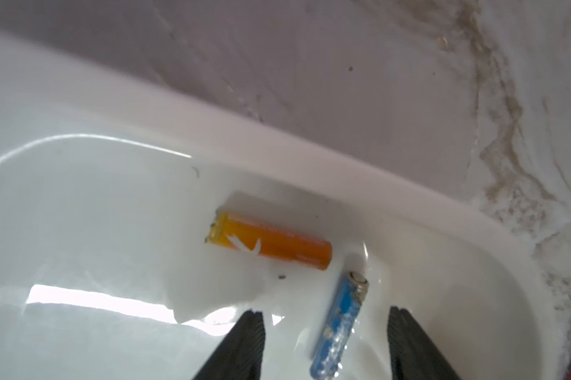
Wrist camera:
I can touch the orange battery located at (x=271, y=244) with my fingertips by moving 21 millimetres left, 20 millimetres up and 14 millimetres forward.
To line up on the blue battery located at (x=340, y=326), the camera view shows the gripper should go down.
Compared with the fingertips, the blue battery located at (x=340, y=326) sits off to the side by 5 millimetres right.
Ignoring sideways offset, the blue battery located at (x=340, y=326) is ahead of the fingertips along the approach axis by 12 millimetres.
